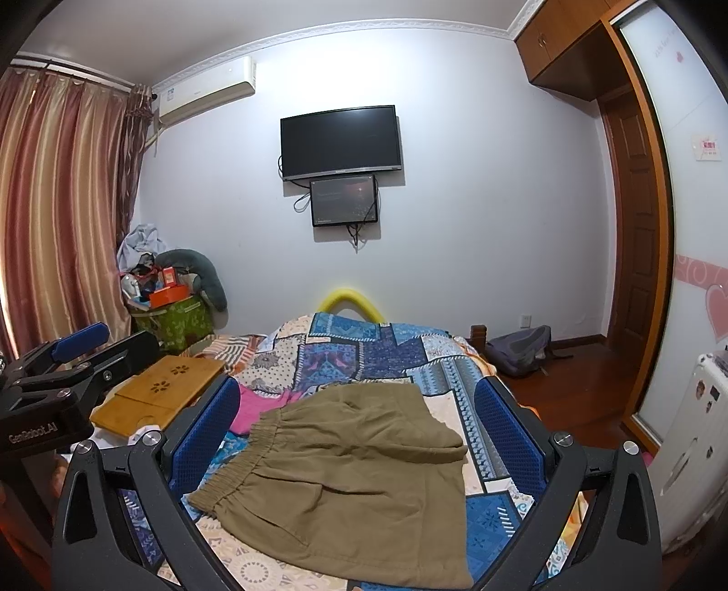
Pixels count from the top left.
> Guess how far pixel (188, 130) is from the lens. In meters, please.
Roughly 1.54 m.
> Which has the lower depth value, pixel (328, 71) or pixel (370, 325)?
Pixel (370, 325).
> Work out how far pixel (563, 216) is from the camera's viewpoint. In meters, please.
Roughly 1.48 m.
